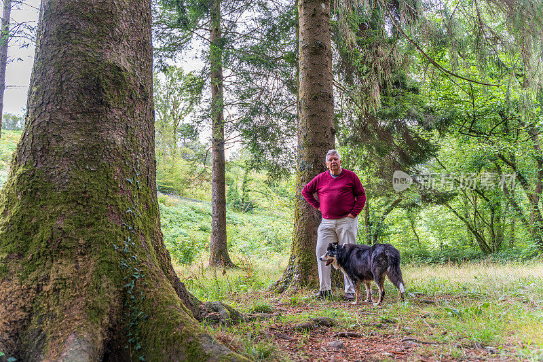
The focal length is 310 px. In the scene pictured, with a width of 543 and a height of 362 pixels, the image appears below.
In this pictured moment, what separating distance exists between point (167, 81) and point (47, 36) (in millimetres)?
14500

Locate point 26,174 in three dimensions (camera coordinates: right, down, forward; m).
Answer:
(-1.82, -0.05, 2.33)

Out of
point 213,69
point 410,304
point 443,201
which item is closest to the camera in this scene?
point 410,304

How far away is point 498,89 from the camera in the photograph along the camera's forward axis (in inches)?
494

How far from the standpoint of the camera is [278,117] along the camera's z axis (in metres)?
9.54

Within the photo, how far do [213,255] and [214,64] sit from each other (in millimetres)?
6156

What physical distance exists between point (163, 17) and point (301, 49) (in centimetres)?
583

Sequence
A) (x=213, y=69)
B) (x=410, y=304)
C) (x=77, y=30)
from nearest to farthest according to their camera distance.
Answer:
1. (x=77, y=30)
2. (x=410, y=304)
3. (x=213, y=69)

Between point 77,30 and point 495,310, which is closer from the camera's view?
point 77,30

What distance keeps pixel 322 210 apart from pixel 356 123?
5412 millimetres

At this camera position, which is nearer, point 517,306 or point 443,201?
point 517,306

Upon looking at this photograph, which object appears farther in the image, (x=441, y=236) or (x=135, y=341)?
(x=441, y=236)

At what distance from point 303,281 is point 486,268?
6.72 m

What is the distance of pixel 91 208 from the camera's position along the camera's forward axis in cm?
235

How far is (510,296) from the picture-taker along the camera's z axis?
4.23m

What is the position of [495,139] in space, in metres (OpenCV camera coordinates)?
(9.42, -1.74, 13.15)

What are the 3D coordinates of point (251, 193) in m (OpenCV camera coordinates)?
(-1.73, 1.05, 27.02)

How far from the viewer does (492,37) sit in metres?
5.62

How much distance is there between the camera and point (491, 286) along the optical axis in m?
4.98

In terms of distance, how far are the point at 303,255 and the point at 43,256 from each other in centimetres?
364

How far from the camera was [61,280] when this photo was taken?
6.95 ft

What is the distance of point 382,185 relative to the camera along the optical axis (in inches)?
433

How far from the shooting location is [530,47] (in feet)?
16.8
